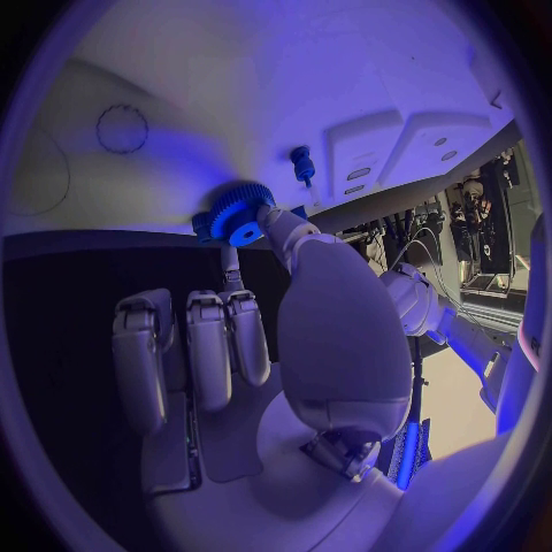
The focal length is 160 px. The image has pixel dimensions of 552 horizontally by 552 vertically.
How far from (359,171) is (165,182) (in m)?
0.154

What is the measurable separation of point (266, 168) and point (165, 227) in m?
0.102

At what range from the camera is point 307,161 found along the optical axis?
0.090 metres

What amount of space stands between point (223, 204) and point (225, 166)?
29 millimetres

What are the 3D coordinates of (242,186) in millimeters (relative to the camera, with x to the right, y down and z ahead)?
(-23, -55, 111)

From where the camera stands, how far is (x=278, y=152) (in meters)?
0.088

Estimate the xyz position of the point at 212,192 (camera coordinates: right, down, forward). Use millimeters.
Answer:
(-45, -50, 106)

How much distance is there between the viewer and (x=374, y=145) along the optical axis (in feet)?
0.265

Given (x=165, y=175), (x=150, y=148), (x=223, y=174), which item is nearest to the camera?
(x=150, y=148)

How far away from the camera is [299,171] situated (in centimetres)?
9.2

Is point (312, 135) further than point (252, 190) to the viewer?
No

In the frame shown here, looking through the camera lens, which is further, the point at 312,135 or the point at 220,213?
the point at 220,213

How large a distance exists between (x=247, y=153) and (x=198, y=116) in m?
0.038

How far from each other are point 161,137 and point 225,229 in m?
0.081

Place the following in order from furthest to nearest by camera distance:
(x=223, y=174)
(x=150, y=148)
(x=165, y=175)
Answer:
(x=223, y=174), (x=165, y=175), (x=150, y=148)

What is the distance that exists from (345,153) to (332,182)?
1.78 inches

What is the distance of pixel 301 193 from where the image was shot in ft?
0.518

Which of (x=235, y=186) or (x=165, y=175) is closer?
(x=165, y=175)

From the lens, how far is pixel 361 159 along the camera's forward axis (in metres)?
0.097

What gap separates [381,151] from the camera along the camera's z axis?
8.8cm

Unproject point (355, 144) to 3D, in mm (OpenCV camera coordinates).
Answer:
(56, -69, 80)

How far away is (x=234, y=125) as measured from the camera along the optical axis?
0.060 meters

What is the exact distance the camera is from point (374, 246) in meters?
1.346
